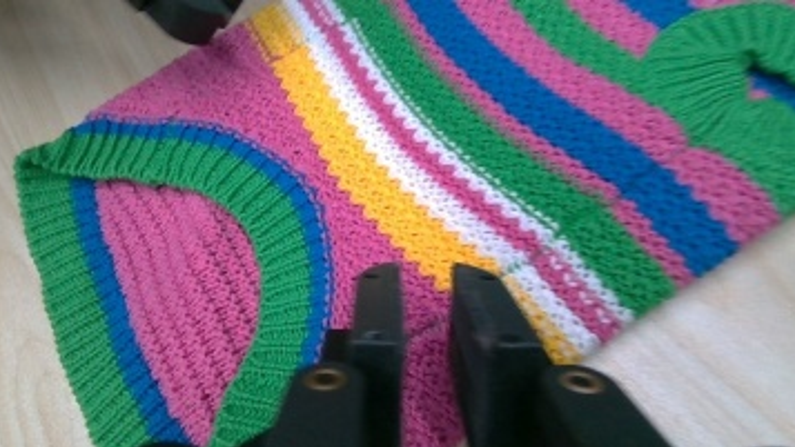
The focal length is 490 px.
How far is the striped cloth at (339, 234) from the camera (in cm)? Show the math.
Actual span ~ 21.6 cm
Endpoints: (27, 234), (760, 234)
Span in pixels = 760 - 27 = 733 px
Distance = focal length * actual span / span in pixels = 490 * 21.6 / 733 = 14.4 cm
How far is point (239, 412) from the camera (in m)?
0.104
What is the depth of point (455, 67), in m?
0.156
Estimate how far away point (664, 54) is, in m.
0.147
